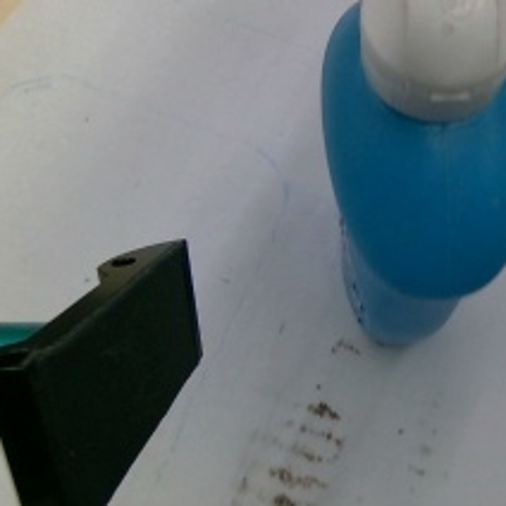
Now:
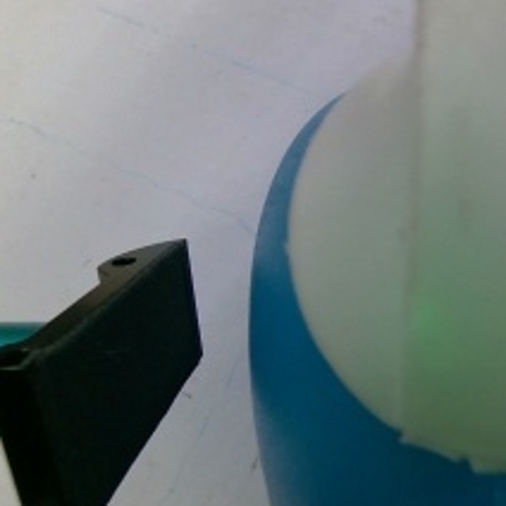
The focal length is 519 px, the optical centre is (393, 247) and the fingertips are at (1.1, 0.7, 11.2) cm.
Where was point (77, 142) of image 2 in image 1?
[120, 91]
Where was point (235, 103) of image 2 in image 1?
[248, 58]
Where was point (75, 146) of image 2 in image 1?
[118, 95]
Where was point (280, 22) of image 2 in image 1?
out of view
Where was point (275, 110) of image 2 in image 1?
[281, 63]
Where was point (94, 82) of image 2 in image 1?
[129, 43]
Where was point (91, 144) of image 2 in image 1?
[132, 93]
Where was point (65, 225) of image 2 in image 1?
[116, 158]
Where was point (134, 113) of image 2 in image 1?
[165, 68]
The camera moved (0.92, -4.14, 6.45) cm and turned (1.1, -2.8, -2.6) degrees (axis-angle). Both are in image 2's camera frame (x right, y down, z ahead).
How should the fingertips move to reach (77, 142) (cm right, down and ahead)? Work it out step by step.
Same point in image 1: (120, 91)
Lens distortion: small
Corrected for the turn = (120, 91) rotated by (-1.1, 2.8, 2.6) degrees = (160, 94)
Disparity in x = 160 - 77 = 83 px
Pixels from centre = 160 - 393 = -233 px
Depth = (focal length * move right - pixels from centre * move ahead) / disparity = (519 * 0.92 - (-233) * 6.45) / 83 = (477.48 - (-1502.85)) / 83 = 1980.33 / 83 = 23.9 cm
Right of the camera: about -14.7 cm
Down from the camera: about -4.9 cm
Offset = (right, down, depth) - fingertips = (-14.7, -4.9, 23.9) - (1.1, 0.7, 11.2) = (-15.8, -5.6, 12.7) cm
Between the fingers? no
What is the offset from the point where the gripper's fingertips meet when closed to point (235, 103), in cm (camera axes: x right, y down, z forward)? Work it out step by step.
Same point in image 1: (248, 58)
Lens distortion: small
Corrected for the turn = (248, 58) rotated by (-1.1, 2.8, 2.6) degrees = (284, 66)
Disparity in x = 284 - 235 = 49 px
Pixels from centre = 284 - 393 = -109 px
Depth = (focal length * move right - pixels from centre * move ahead) / disparity = (519 * 0.92 - (-109) * 6.45) / 49 = (477.48 - (-703.05)) / 49 = 1180.53 / 49 = 24.1 cm
Right of the camera = (x - centre x) * depth / focal length = (235 - 393) * 24.1 / 519 = -7.3 cm
Down from the camera = (y - centre y) * depth / focal length = (103 - 247) * 24.1 / 519 = -6.7 cm
Offset = (right, down, depth) - fingertips = (-7.3, -6.7, 24.1) - (1.1, 0.7, 11.2) = (-8.4, -7.4, 12.9) cm
Between the fingers? no
